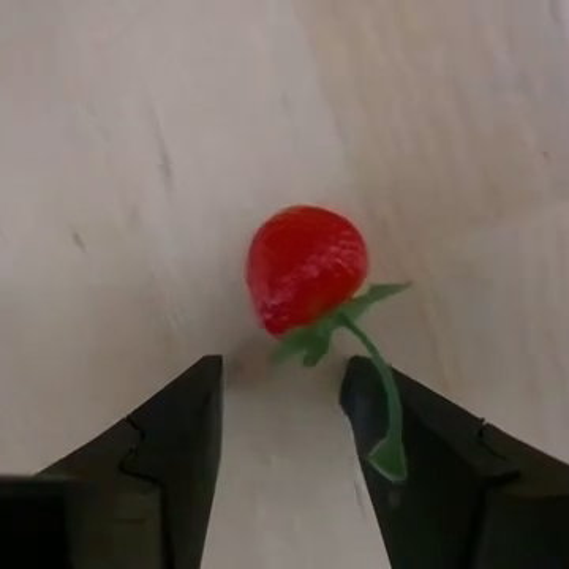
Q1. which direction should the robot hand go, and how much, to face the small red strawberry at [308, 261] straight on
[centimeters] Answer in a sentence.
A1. Jog 0.1 centimeters to the right and 3.1 centimeters up.

